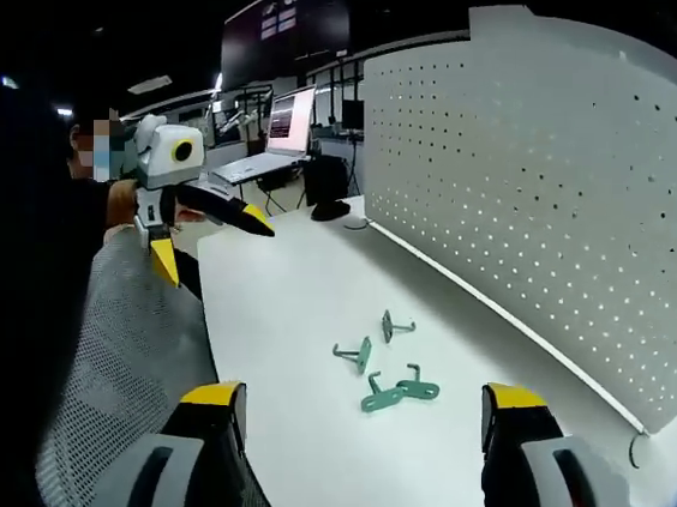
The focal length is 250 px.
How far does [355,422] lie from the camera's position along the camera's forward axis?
8.01 inches

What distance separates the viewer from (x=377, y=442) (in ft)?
0.600

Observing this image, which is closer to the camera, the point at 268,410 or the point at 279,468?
the point at 279,468

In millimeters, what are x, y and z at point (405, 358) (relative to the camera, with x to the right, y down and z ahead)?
(75, 121, 266)

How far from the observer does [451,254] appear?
37.8 cm

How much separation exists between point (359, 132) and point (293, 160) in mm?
2326

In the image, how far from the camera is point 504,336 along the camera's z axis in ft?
0.897

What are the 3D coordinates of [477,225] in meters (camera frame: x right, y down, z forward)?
(0.193, -0.041, 0.317)

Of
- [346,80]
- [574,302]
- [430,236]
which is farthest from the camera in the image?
[346,80]

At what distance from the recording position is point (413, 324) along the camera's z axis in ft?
1.011

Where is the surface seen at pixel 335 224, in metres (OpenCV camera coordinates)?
(-0.007, -0.067, 0.586)

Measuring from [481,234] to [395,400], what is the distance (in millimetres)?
247

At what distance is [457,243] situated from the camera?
0.360 m

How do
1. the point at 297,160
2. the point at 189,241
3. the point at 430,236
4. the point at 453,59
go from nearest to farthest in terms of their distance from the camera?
the point at 453,59 < the point at 430,236 < the point at 297,160 < the point at 189,241

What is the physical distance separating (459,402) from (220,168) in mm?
975

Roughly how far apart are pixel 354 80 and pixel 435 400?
209.94 inches

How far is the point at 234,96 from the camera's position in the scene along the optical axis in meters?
4.510

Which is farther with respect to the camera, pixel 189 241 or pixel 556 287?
pixel 189 241

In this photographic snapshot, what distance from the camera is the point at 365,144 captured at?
502 millimetres

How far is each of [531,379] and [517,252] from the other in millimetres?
163

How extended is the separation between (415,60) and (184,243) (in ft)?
9.267

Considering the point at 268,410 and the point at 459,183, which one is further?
the point at 459,183

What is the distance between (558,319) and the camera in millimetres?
220
